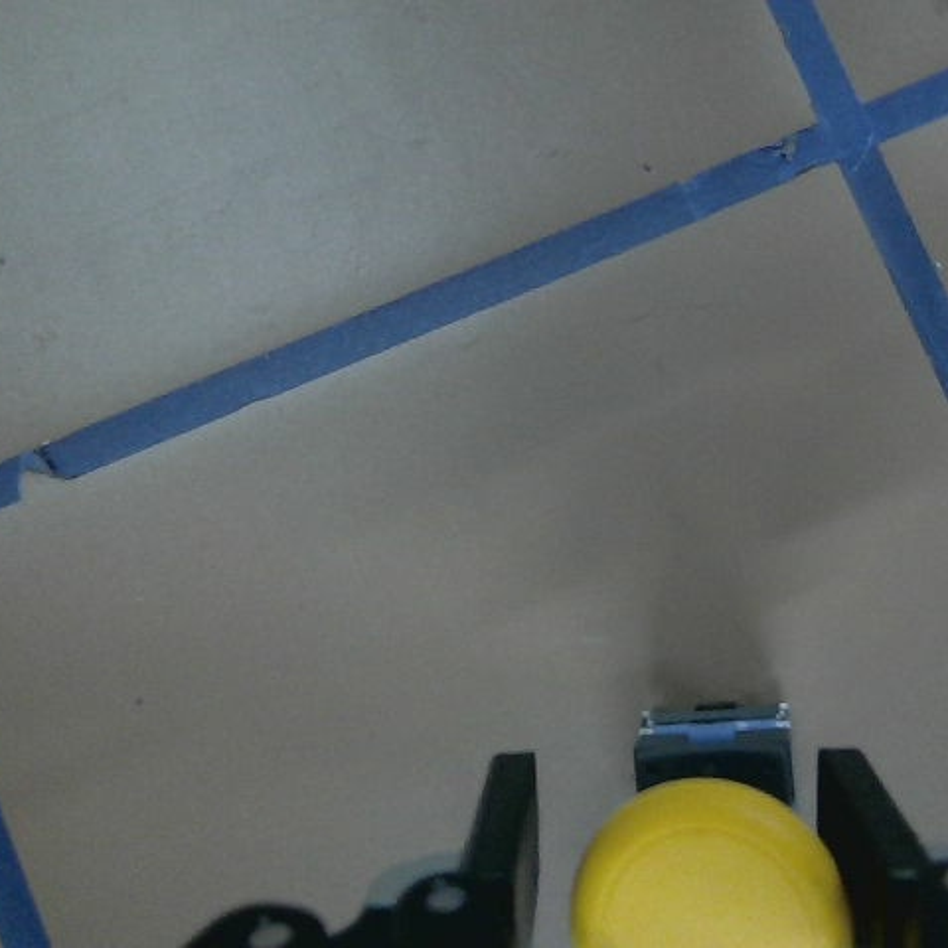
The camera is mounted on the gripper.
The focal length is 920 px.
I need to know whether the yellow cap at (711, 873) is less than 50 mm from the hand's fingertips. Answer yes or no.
Yes.
